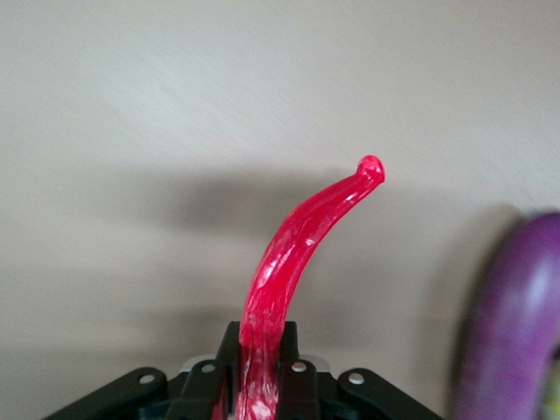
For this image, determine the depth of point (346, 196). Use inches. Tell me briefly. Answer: Measured from the camera, point (346, 196) is 5.2 inches away.
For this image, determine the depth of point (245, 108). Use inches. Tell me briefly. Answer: Measured from the camera, point (245, 108) is 6.8 inches away.
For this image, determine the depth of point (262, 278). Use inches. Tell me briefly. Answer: Measured from the camera, point (262, 278) is 5.1 inches away.
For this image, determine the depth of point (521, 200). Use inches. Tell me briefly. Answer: Measured from the camera, point (521, 200) is 7.7 inches away.
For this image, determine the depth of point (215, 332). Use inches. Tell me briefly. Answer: Measured from the camera, point (215, 332) is 7.6 inches away.
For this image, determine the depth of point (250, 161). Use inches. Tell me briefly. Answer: Measured from the camera, point (250, 161) is 7.0 inches away.
